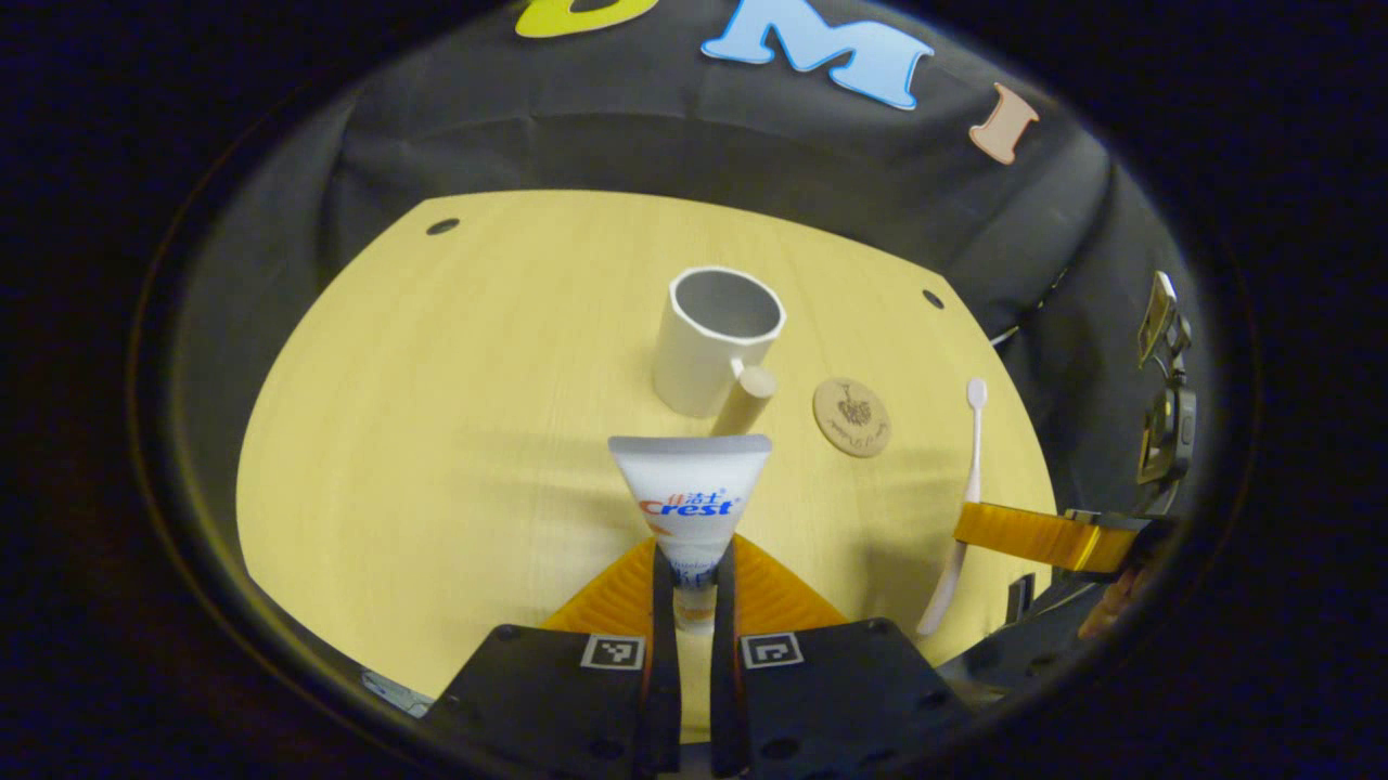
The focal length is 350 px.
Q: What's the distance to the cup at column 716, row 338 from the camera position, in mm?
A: 208
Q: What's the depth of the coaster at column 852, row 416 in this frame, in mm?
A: 321
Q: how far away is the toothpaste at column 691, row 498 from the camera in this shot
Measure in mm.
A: 91
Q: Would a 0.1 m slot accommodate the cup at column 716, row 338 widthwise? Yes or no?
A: yes
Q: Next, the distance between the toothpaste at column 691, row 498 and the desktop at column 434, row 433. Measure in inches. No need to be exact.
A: 10
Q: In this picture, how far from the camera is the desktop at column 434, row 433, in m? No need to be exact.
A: 0.22
